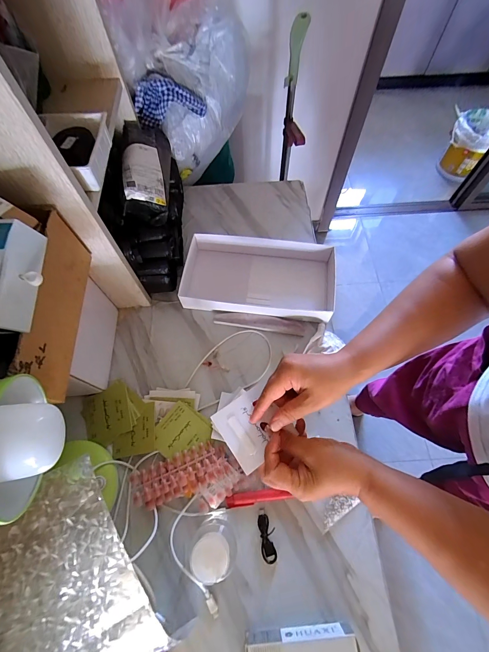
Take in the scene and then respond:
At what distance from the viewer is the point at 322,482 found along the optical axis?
312 mm

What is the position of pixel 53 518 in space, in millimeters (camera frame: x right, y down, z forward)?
(-196, 197, 299)

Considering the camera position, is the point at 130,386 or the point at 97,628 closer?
the point at 97,628

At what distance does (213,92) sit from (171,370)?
23.36 inches

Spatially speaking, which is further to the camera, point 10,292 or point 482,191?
point 482,191

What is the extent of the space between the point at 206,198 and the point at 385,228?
3.947ft

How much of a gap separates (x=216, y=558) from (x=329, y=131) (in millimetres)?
1364

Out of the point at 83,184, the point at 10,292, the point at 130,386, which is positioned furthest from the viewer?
the point at 130,386

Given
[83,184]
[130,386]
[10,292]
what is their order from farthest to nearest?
[130,386] > [83,184] > [10,292]

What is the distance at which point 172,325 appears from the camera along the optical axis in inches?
23.37

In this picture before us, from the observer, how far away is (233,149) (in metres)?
1.15

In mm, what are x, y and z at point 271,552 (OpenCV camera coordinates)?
(39, 326, 420)

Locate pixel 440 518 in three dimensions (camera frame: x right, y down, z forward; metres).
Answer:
(0.186, 0.183, 0.278)

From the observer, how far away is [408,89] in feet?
5.59

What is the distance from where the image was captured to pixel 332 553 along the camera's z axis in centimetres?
42.8

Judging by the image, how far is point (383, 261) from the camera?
4.998ft

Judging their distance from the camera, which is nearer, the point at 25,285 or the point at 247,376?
the point at 25,285

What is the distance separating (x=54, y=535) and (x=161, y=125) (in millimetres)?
687

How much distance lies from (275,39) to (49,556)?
116.8 centimetres

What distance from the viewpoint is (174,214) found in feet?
2.06

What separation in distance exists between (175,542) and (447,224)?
190.8 cm

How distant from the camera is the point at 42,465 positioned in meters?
0.24

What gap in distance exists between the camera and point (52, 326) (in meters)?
0.34
